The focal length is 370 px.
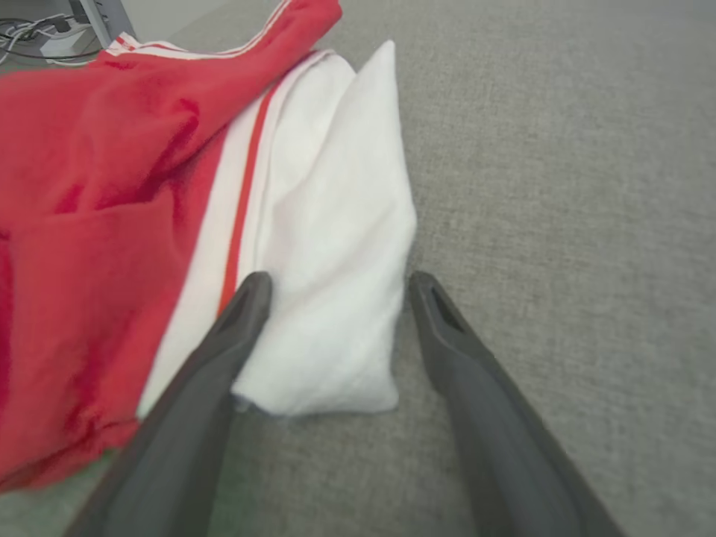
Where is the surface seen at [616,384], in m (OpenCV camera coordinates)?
(0.061, 0.027, 0.086)

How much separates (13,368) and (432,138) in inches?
5.53

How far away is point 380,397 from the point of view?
0.275 ft

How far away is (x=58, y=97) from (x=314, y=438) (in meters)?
0.14

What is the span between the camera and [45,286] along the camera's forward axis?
80mm

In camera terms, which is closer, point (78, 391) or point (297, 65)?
point (78, 391)

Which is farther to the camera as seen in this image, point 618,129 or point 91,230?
point 618,129

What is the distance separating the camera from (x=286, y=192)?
0.12 m

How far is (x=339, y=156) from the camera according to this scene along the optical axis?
0.383ft

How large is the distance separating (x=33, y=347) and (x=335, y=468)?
2.82 inches

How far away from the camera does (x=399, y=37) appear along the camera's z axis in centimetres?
18.5

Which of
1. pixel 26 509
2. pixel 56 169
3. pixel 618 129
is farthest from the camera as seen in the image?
pixel 618 129

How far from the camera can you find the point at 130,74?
123 mm

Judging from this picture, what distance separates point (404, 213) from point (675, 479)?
0.09m

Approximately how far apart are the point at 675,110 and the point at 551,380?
13.3 centimetres

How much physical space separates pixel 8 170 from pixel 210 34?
170 millimetres

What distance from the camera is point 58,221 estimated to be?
8.5cm

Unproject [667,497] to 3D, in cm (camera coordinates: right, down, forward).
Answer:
(6.3, 4.7, 7.3)

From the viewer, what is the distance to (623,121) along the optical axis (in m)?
0.14

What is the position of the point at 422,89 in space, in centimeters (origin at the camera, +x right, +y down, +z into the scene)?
(2.8, -7.9, 15.7)

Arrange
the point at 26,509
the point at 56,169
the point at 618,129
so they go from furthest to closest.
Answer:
1. the point at 618,129
2. the point at 56,169
3. the point at 26,509

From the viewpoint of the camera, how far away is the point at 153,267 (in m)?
0.10
